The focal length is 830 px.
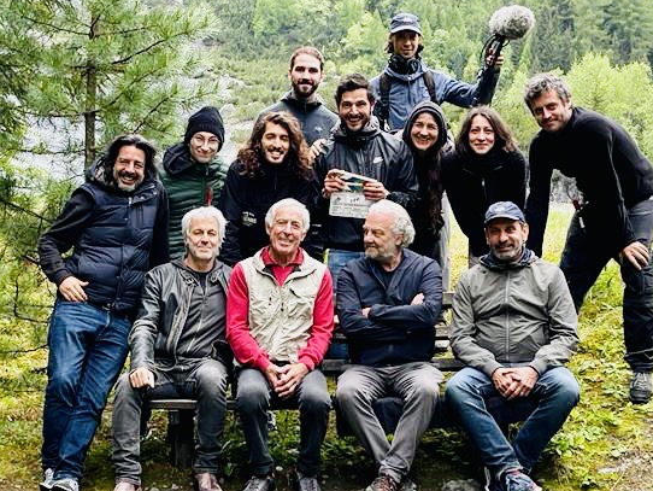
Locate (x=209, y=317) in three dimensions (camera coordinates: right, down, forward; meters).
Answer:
(-0.82, 0.50, 5.67)

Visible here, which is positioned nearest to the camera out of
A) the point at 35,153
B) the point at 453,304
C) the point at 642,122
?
the point at 453,304

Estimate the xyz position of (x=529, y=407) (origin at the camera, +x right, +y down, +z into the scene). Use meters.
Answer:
(1.31, 1.06, 5.49)

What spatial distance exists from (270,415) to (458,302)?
152cm

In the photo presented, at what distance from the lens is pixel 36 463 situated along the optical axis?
5946mm

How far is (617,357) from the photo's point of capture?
7102 mm

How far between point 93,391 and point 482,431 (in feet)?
8.50

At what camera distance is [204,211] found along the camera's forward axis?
573cm

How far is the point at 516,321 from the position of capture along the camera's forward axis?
5.65 metres

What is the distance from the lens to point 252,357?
540 centimetres

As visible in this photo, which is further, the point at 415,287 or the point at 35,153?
the point at 35,153

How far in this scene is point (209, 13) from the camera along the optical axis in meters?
7.61

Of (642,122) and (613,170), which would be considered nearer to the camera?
(613,170)

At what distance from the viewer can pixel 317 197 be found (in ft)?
20.4

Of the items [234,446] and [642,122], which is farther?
[642,122]

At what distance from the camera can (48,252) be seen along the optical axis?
19.0 feet

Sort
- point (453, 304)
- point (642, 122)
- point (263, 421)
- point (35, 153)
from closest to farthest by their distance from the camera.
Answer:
point (263, 421) < point (453, 304) < point (35, 153) < point (642, 122)

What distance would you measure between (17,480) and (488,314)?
348 centimetres

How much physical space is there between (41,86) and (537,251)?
14.4 feet

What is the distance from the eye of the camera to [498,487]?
5250 mm

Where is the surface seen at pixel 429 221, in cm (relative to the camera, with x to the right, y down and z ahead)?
(77, -18, 643)

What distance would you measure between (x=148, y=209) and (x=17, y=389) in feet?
9.54

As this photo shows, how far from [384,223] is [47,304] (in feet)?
12.9
